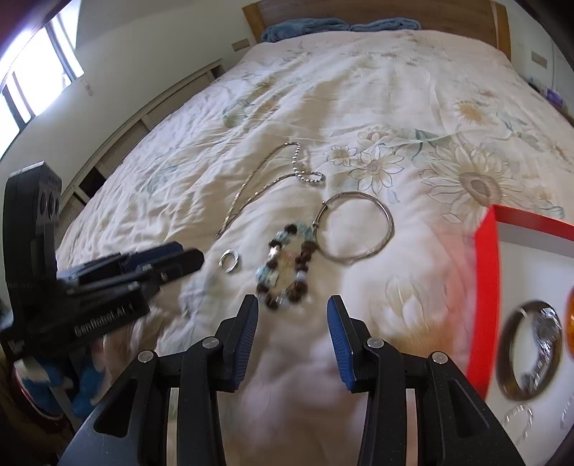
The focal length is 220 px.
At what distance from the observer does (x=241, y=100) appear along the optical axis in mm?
418

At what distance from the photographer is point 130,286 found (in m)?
0.10

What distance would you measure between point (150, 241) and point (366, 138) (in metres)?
0.29

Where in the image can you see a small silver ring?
(230, 261)

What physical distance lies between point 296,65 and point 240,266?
73.7cm

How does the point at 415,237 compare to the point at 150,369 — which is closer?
the point at 150,369

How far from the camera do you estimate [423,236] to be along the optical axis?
0.14 meters

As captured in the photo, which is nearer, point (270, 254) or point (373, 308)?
point (373, 308)

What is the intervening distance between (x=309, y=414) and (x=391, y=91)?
45.1 cm

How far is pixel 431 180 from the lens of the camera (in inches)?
6.38

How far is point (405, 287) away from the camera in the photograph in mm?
132

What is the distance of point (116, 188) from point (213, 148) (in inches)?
14.05

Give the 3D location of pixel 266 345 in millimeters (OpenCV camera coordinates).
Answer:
(-19, 74, 149)

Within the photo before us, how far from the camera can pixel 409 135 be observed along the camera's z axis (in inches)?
8.31

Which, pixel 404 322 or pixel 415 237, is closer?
pixel 404 322

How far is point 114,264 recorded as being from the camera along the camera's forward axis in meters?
0.14

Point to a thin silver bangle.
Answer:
(353,226)

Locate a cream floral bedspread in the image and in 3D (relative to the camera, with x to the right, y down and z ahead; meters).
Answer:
[359, 108], at (0.101, -0.206, 0.278)

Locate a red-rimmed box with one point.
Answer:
(483, 287)

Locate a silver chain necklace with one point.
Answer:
(267, 183)

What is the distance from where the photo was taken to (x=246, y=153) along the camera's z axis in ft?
0.80

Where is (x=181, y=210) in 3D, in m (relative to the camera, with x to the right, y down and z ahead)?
(-0.128, -0.039, 0.233)
